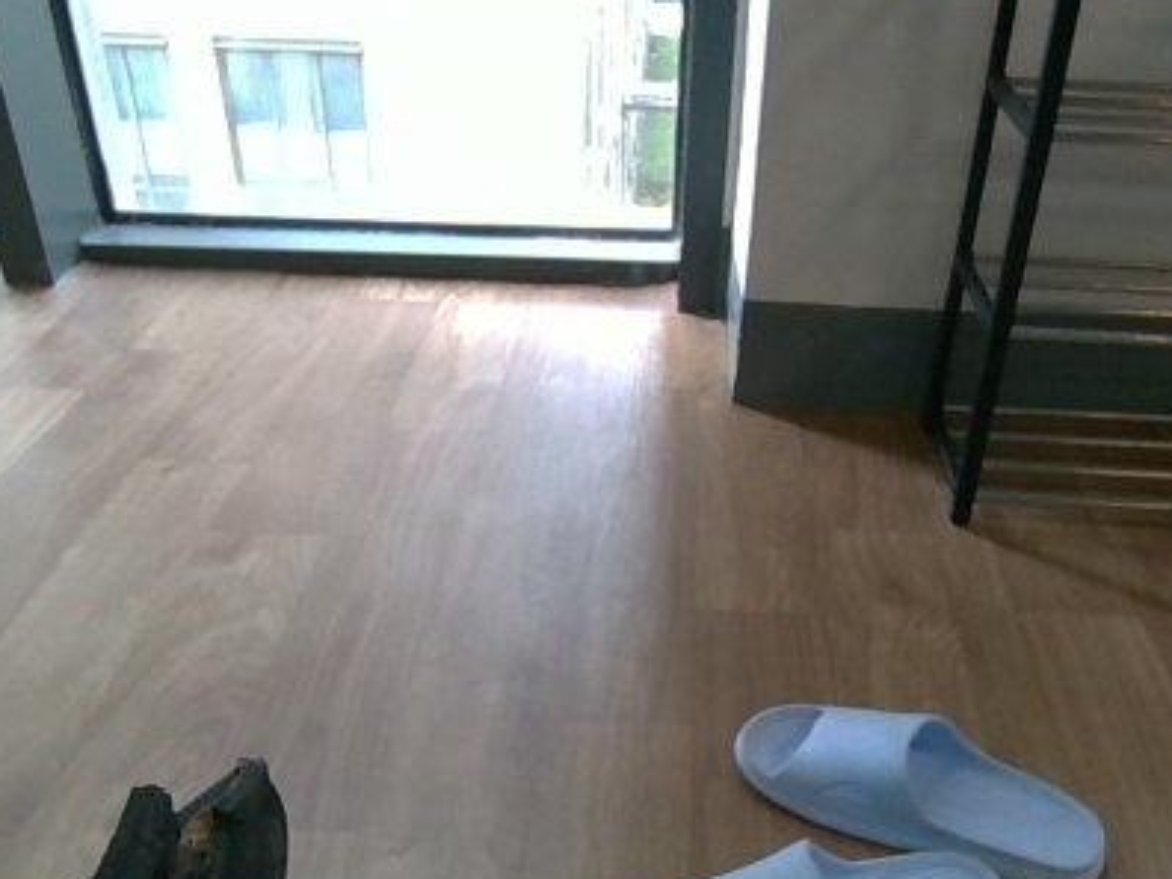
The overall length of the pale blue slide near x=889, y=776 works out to 24 centimeters.
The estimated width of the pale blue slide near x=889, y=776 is 9 centimeters.
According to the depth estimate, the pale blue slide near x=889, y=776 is 74 centimeters from the camera.
